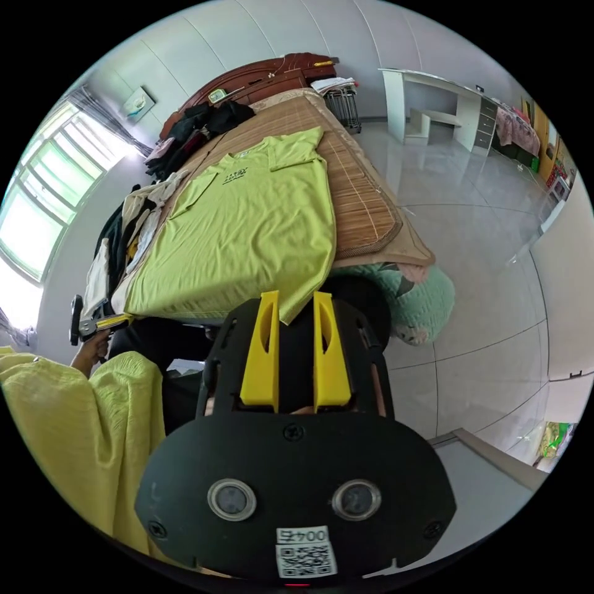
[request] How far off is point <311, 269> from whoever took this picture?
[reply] The depth is 24.8 cm.
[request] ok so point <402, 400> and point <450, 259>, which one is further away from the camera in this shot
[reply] My answer is point <450, 259>.
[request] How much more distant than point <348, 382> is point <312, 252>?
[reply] Roughly 18.2 cm.
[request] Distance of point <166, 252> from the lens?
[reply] It's roughly 44.4 cm from the lens.
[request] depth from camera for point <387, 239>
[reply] It's roughly 22.9 cm from the lens.
